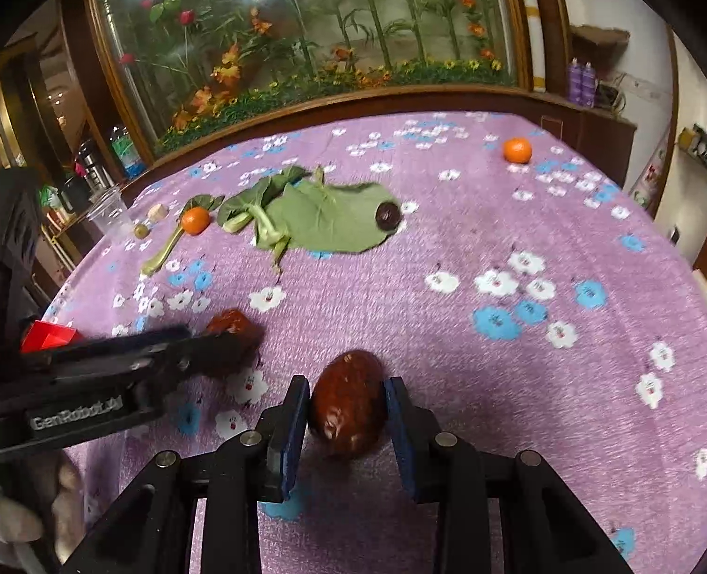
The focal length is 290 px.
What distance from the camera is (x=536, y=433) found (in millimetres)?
98

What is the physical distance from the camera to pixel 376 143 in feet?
1.24

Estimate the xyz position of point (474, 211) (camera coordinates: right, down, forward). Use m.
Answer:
(0.101, -0.064, 0.221)

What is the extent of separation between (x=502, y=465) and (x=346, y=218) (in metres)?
0.21

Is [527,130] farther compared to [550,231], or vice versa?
[527,130]

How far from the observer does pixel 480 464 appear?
61mm

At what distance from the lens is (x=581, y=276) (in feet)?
0.50

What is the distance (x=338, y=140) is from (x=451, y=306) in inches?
14.24

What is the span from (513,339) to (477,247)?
0.08 metres

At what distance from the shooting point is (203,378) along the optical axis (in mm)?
152

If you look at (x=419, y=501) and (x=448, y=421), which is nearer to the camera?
(x=419, y=501)

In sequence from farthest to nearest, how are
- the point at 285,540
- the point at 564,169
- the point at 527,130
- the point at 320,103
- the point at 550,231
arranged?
the point at 320,103 → the point at 527,130 → the point at 564,169 → the point at 550,231 → the point at 285,540

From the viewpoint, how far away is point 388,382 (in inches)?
4.53

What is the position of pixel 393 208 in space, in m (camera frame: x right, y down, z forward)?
(0.031, -0.061, 0.215)

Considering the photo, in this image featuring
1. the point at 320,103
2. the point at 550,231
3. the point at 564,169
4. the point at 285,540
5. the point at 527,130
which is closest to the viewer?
the point at 285,540

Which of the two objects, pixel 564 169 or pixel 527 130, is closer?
pixel 564 169

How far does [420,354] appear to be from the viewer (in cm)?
14.1

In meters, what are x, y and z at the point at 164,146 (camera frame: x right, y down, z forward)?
(-0.933, -0.733, 1.090)

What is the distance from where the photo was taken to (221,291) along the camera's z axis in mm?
206

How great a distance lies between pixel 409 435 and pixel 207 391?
0.410 ft

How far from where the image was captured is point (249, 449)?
69 millimetres

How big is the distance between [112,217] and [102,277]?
0.12m

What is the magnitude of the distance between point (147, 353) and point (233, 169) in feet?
1.45
